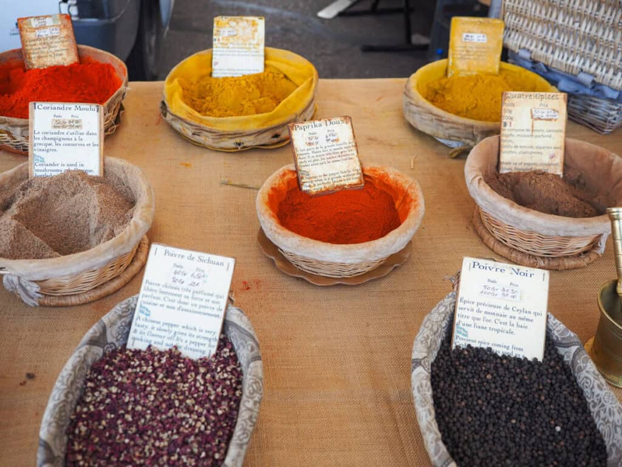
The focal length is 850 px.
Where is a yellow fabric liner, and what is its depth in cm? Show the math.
Location: (245, 122)
Opposite edges: (164, 95), (314, 87)
Apparent size = sqrt((314 - 164)**2 + (95 - 87)**2) = 150 px
Actual size ~ 26.7 cm
Distance from the camera = focal length * actual size / apparent size = 850 * 26.7 / 150 = 151.3 cm
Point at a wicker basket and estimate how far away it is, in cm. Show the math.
Location: (333, 252)
Opposite edges: (263, 231), (421, 218)
Apparent size = sqrt((421 - 263)**2 + (231 - 218)**2) = 159 px
Actual size ~ 22.5 cm
Distance from the camera = focal length * actual size / apparent size = 850 * 22.5 / 159 = 120.3 cm
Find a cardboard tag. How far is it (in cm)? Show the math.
Location: (182, 301)
Opposite edges: (161, 349), (202, 253)
Apparent size = sqrt((202 - 161)**2 + (349 - 253)**2) = 104 px
Actual size ~ 13.0 cm
Distance from the camera = focal length * actual size / apparent size = 850 * 13.0 / 104 = 106.2 cm
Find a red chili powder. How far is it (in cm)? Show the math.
Location: (340, 215)
Opposite edges: (278, 214), (398, 215)
Apparent size = sqrt((398 - 278)**2 + (215 - 214)**2) = 120 px
Actual size ~ 18.0 cm
Distance from the camera = focal length * actual size / apparent size = 850 * 18.0 / 120 = 127.5 cm
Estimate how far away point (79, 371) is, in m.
1.016
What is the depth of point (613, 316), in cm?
109.2
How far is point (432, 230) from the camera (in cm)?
137.0
